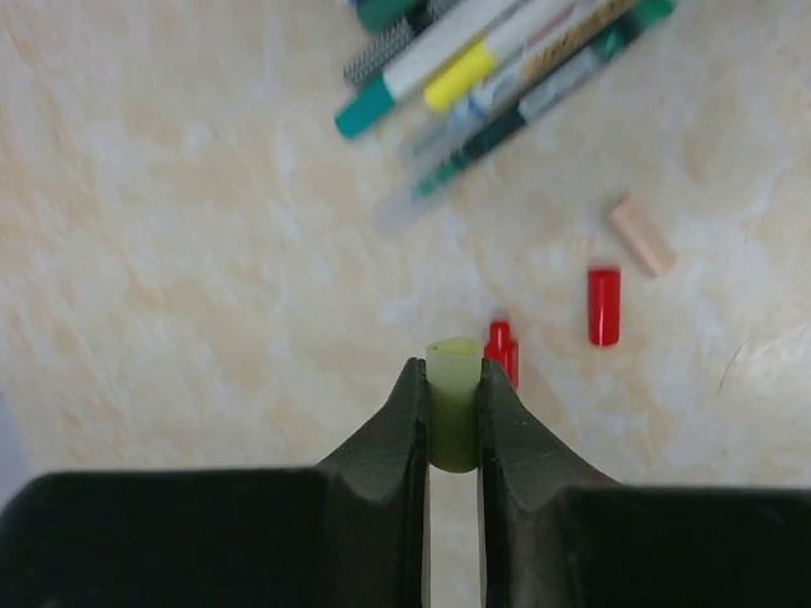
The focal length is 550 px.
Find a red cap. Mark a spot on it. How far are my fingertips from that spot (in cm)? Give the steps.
Where the fingertips would meet: at (458, 375), depth ≈ 14.9 cm
Red cap: at (605, 275), depth ≈ 21.0 cm
Forward = object depth - fingertip depth = 21.0 - 14.9 = 6.1 cm
Right of the fingertips ≈ 5.6 cm
Down from the fingertips ≈ -3.0 cm
Total distance = √(forward² + right² + down²) = √(6.1² + 5.6² + (-3.0)²) = 8.8 cm
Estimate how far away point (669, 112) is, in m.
0.19
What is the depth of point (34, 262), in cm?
36.8
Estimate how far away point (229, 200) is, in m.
0.28
